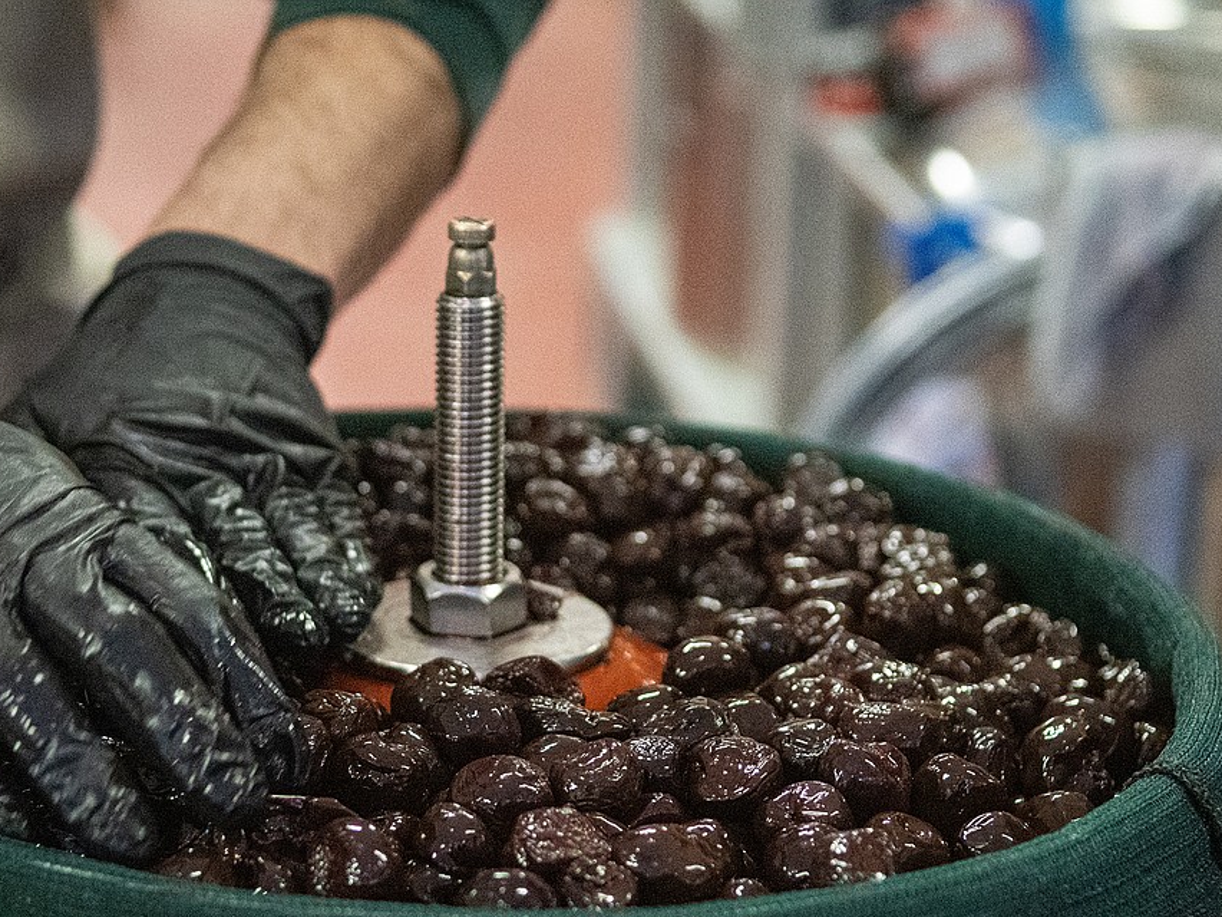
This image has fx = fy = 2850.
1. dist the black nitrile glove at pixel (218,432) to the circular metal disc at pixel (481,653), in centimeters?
About 11.2 centimeters
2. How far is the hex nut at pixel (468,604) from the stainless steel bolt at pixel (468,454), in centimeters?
About 4.7 centimeters
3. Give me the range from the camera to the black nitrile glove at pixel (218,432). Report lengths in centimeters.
About 86.4 centimeters
